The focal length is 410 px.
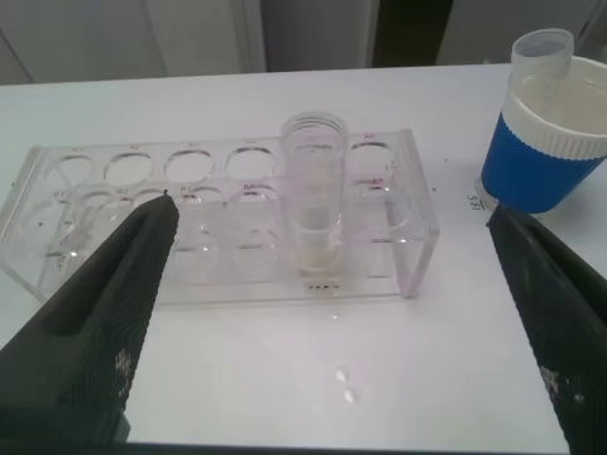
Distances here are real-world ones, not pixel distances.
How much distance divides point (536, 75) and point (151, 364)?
291 millimetres

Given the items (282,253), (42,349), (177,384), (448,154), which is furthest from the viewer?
(448,154)

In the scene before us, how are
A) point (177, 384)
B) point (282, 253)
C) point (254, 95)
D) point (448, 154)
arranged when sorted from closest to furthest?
point (177, 384)
point (282, 253)
point (448, 154)
point (254, 95)

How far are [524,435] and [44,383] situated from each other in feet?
0.778

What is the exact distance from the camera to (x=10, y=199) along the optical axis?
0.229 meters

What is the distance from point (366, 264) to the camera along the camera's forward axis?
0.272 m

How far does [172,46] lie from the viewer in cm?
103.3

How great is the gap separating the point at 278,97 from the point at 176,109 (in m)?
0.093

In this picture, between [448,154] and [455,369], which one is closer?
[455,369]

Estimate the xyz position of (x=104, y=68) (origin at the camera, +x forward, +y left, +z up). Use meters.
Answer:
(1.144, 0.560, 0.446)

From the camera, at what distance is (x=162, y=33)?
1033 mm

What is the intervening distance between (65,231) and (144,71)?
1.062m

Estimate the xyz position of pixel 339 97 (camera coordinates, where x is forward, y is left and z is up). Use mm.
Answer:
(379, -33, 119)

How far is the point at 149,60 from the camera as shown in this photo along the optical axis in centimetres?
111.9

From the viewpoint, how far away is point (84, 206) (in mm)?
238

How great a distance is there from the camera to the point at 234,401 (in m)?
0.228

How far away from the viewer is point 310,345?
246 millimetres

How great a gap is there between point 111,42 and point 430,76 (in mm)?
985

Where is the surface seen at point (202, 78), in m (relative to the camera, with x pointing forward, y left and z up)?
(0.395, 0.097, 0.143)

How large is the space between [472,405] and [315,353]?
0.300 feet

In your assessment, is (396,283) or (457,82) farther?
(457,82)

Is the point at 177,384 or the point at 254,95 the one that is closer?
the point at 177,384

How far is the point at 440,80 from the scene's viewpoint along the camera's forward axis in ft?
1.293
